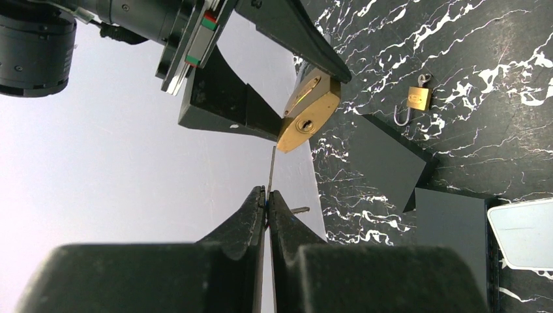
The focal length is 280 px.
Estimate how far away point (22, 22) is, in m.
0.153
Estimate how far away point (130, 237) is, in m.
0.597
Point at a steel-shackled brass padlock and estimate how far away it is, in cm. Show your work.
Pixel: (419, 96)
Opposite edges: (408, 95), (427, 110)
Apparent span = sqrt((427 - 408)^2 + (110 - 95)^2) = 24 px
Real span ≈ 3.6 cm
Depth = focal length * real span / apparent span = 280 * 3.6 / 24 = 42.0 cm
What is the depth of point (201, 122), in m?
0.187
